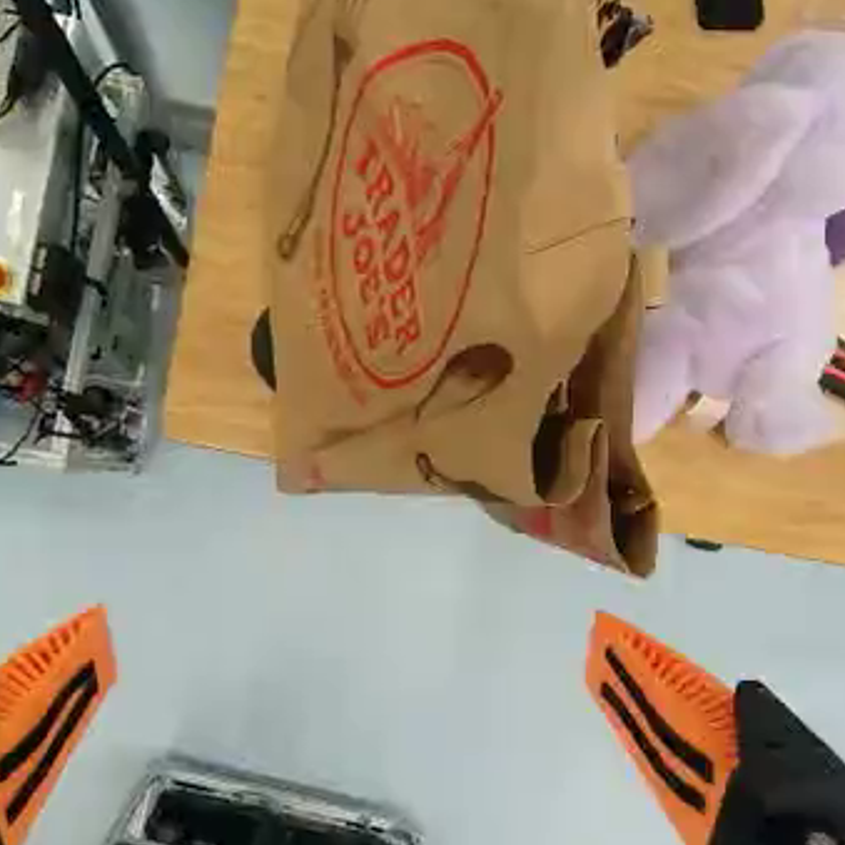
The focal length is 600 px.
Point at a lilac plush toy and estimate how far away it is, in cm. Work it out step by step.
Position in the image: (736, 327)
Edges: (782, 41), (782, 452)
Size in pixels = 452 - 41 = 411 px
Physical size ~ 29.5 cm
Depth = focal length * physical size / size in pixels = 600 * 29.5 / 411 = 43.1 cm
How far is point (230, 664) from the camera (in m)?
1.24
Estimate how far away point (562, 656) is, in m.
1.26
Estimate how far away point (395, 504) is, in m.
1.24
